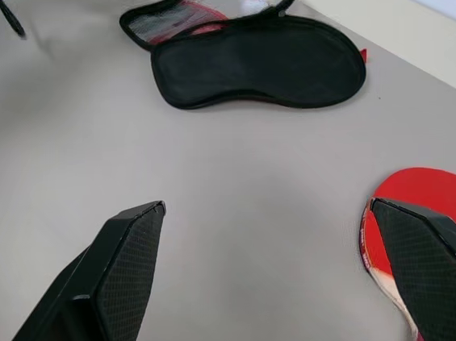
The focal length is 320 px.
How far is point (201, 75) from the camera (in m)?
0.330
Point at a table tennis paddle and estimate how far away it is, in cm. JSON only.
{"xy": [449, 194], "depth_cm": 26.3}
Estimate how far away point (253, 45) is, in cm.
36.1
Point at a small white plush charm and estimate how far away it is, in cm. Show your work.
Pixel: (256, 1)
Opposite edges: (241, 2), (272, 2)
Size in pixels = 272 - 241 = 31 px
Physical size ≈ 4.2 cm
Depth = focal length * physical size / size in pixels = 320 * 4.2 / 31 = 43.4 cm
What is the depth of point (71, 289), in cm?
6.0
